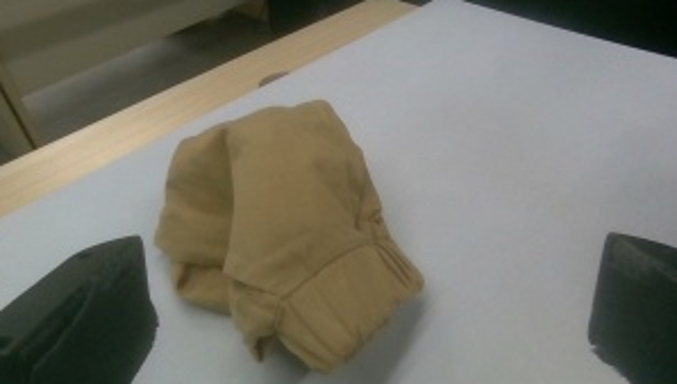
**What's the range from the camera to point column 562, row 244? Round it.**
31 cm.

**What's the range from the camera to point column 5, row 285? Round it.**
29 cm.

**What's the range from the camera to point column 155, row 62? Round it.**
186 cm.

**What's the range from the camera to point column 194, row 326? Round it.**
27 cm.

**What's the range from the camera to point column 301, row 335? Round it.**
20 cm.

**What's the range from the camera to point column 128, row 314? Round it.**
8 cm.

